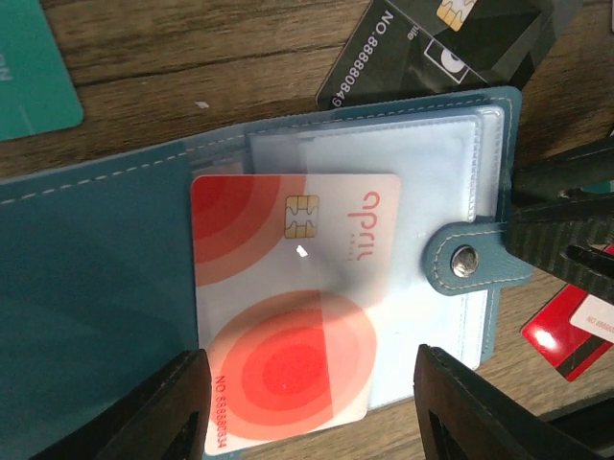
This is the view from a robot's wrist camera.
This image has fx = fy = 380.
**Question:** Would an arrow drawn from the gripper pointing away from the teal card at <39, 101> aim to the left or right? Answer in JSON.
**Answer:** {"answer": "right"}

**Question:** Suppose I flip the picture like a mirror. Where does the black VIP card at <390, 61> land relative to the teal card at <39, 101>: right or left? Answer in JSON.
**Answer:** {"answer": "left"}

